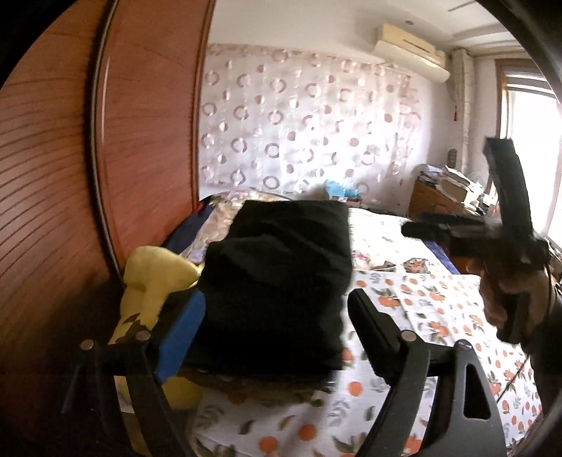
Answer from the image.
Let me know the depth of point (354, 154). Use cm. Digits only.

184

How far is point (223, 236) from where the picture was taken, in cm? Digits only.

83

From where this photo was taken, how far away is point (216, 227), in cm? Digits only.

89

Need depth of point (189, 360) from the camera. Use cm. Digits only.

14

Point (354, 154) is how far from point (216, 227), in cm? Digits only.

156

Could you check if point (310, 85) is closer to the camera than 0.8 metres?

No.

